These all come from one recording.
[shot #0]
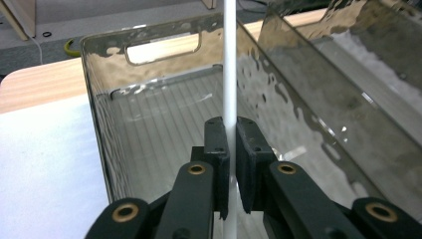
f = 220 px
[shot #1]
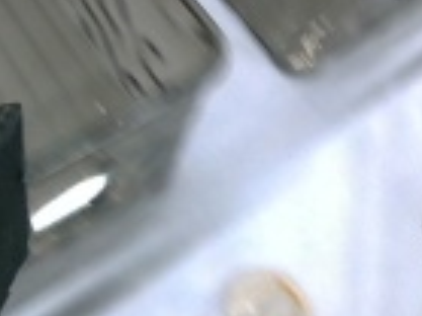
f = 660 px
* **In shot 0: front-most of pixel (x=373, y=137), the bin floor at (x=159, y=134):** pixel (x=373, y=137)
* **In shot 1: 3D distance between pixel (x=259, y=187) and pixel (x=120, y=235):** 51 millimetres
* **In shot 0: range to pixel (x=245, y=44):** 226 millimetres
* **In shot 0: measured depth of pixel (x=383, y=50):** 289 millimetres
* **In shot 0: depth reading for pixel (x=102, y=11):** 1522 millimetres
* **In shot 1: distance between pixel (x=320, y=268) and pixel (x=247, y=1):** 98 millimetres
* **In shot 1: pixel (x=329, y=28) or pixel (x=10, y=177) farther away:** pixel (x=329, y=28)
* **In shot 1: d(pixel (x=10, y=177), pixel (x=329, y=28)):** 152 millimetres
